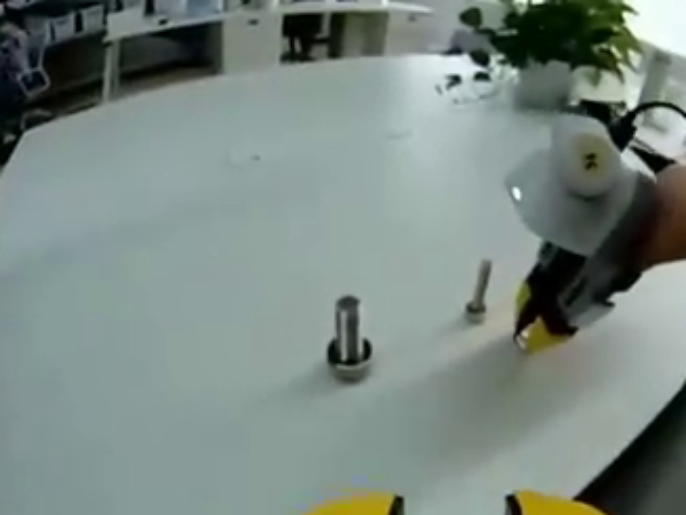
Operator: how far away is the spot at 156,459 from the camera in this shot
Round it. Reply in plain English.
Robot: The spot at 156,459 sits about 28 cm away.
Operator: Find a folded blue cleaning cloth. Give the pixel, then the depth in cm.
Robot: I don't see any folded blue cleaning cloth in this image.
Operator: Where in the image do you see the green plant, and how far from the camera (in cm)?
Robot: 554,22, 81 cm
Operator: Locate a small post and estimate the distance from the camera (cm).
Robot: 350,337, 32 cm
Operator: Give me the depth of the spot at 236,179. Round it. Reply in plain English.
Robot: About 61 cm from the camera.
